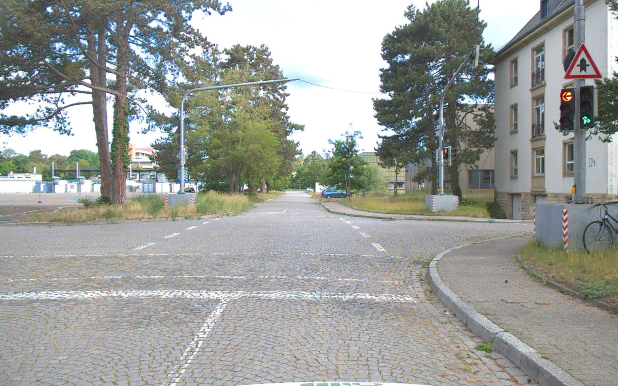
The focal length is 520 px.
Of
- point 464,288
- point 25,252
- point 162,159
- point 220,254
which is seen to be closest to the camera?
point 464,288

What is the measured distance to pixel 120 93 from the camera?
1060 inches

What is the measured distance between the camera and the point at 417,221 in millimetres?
23519

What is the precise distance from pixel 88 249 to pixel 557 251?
1074 centimetres

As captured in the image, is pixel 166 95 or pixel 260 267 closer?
pixel 260 267

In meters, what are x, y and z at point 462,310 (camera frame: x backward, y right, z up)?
(-6.47, 1.85, -1.43)

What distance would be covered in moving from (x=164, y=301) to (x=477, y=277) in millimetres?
4996

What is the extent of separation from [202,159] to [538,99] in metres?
39.5

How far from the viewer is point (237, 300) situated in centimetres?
735

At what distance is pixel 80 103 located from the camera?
28.7 m

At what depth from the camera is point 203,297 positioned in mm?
7355

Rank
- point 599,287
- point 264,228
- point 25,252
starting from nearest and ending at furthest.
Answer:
point 599,287 < point 25,252 < point 264,228

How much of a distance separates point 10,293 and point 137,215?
55.6 ft

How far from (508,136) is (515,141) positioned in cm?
128

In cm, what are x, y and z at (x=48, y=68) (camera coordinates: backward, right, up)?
(-2342, -1196, 524)

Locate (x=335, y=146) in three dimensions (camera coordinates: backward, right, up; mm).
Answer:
(-54612, 2215, 4366)

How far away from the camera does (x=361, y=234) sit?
1648 centimetres

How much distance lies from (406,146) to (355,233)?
2713cm

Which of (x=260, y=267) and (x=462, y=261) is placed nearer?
(x=260, y=267)

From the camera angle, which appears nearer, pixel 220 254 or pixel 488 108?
pixel 220 254

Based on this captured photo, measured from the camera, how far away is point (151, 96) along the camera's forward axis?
30635mm

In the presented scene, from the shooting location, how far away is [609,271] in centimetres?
752

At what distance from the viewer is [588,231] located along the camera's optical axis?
10.6 metres
